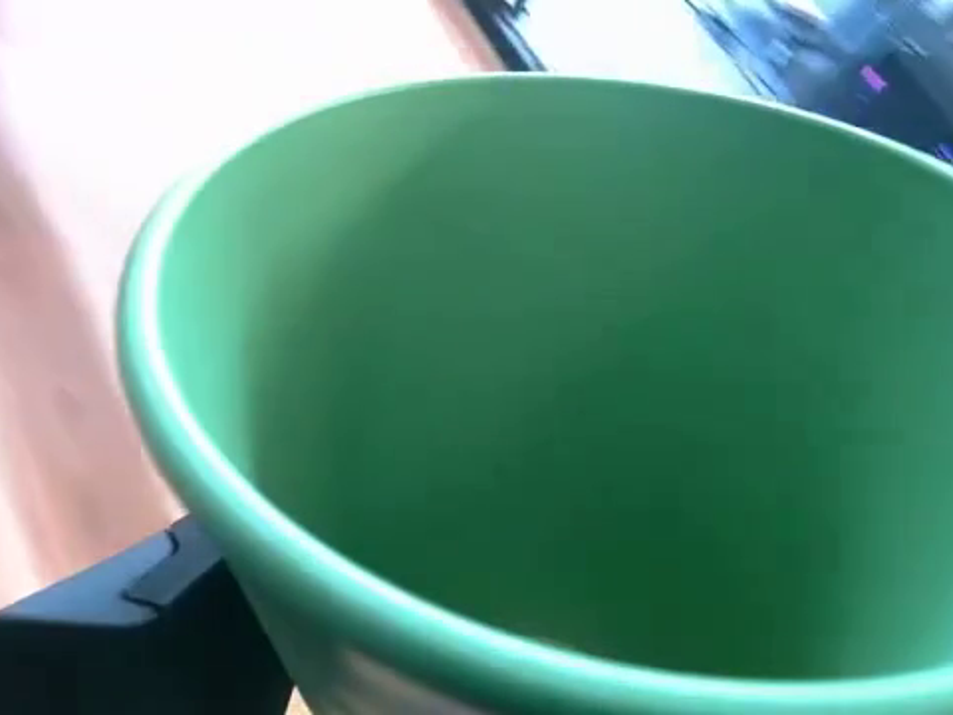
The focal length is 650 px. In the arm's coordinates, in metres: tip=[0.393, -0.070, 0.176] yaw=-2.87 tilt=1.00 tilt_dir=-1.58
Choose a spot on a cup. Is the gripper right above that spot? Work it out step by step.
Cup: pixel (610, 378)
Spot straight below the gripper: (524, 501)
Error right in the image ≈ 0.006 m
Error up in the image ≈ 0.016 m
Image right, in the arm's axes = (cos(yaw), sin(yaw)) = (cos(-2.87), sin(-2.87)) = (-0.963, -0.268)
Image up, in the arm's axes = (-sin(yaw), cos(yaw)) = (0.268, -0.963)
Move = error right × image right + error up × image up = 0.006 × (-0.963, -0.268) + 0.016 × (0.268, -0.963) = (-0.001, -0.017) m
Target = tip + move = (0.393, -0.070) + (-0.001, -0.017) = (0.392, -0.087) m
Length of the move = √((-0.001)² + (-0.017)²) = 0.017 m
Lined up (within 0.02 m)? 0.017 < 0.02, so yes
